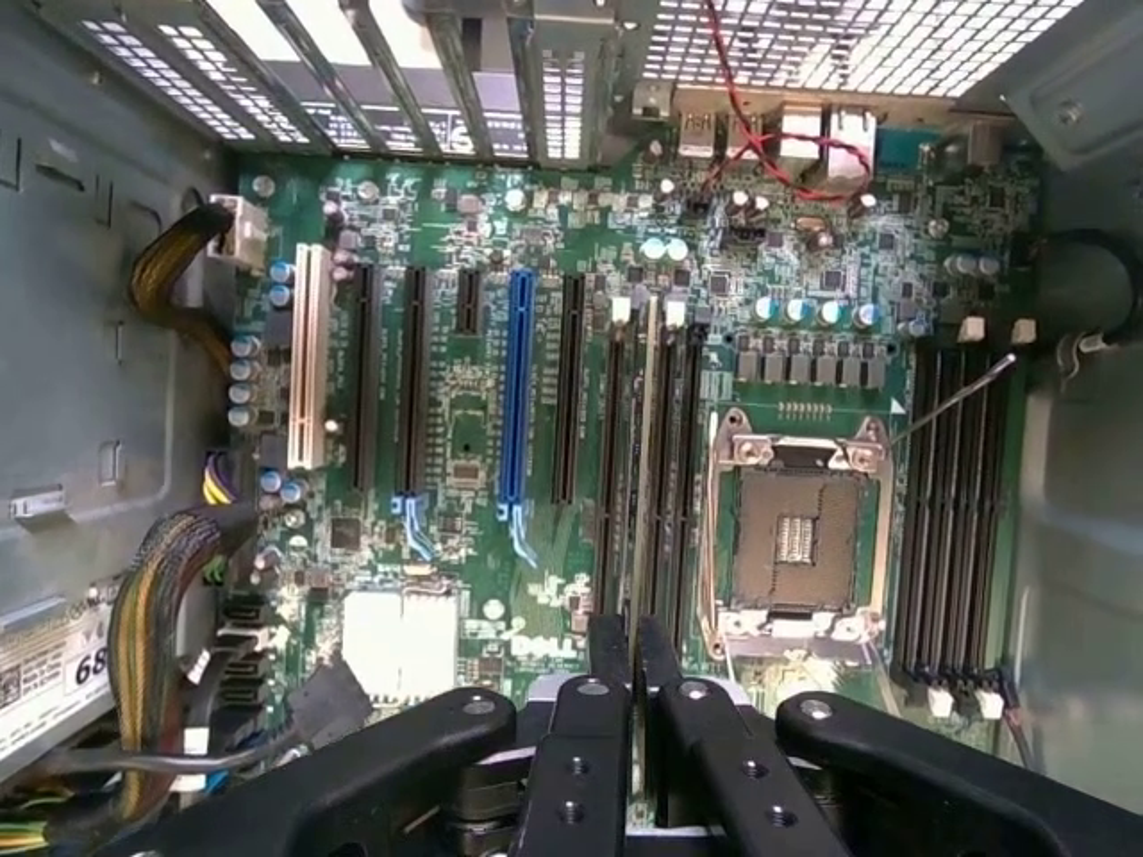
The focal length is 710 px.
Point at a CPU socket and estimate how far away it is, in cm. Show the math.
Pixel: (797, 534)
Opposite edges: (790, 639), (803, 436)
Apparent size = √((803 - 790)² + (639 - 436)²) = 203 px
Actual size ≈ 8.2 cm
Depth = focal length × actual size / apparent size = 710 × 8.2 / 203 = 28.7 cm
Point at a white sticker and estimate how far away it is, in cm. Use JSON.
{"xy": [72, 665], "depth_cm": 21.0}
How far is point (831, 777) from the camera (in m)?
0.10
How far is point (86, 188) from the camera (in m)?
0.20
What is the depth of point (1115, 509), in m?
0.24
